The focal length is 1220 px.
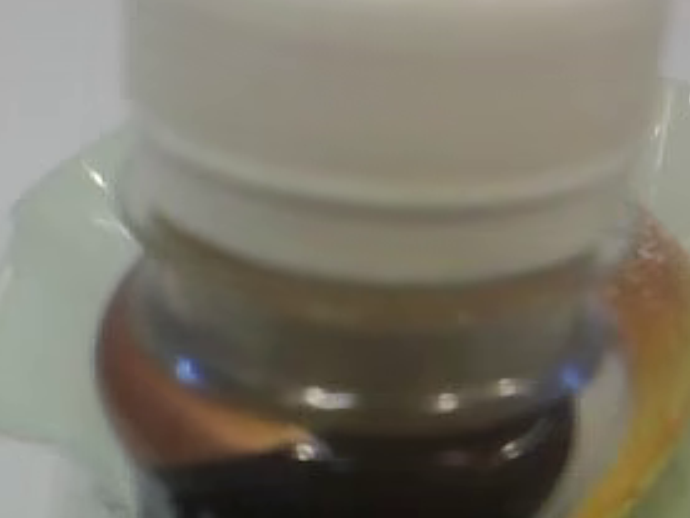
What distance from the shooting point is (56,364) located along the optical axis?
236mm

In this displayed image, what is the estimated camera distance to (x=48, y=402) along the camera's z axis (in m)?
0.224

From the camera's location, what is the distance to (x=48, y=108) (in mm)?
427

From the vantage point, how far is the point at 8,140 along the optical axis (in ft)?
1.323

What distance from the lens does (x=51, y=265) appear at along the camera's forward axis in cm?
25.5

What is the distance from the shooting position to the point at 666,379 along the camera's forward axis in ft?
0.779

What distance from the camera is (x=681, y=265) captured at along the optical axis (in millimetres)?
263

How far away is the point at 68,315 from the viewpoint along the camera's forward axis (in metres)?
0.250

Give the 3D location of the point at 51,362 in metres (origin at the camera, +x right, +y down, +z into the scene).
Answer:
(-0.057, 0.020, 0.235)

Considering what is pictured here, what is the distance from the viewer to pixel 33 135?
1.339ft
